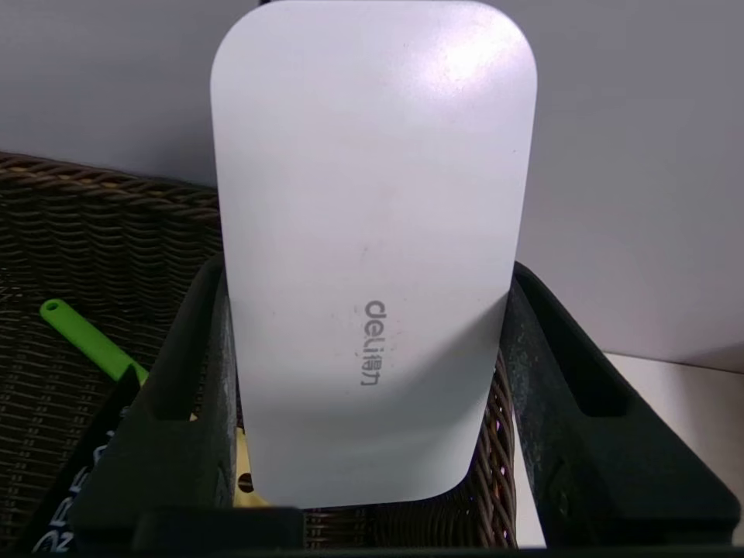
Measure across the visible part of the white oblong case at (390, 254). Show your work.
Actual size ≈ 7.0 cm
Edge pixels: (224, 254), (515, 254)
Apparent size = 515 - 224 = 291 px
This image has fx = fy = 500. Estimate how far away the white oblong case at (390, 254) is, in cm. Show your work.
Depth = focal length · actual size / apparent size = 500 · 7.0 / 291 = 12.0 cm
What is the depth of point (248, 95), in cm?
10.3
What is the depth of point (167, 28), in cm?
16.9
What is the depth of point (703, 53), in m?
0.157
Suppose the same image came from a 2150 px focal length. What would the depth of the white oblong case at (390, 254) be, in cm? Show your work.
Depth = focal length · actual size / apparent size = 2150 · 7.0 / 291 = 51.7 cm
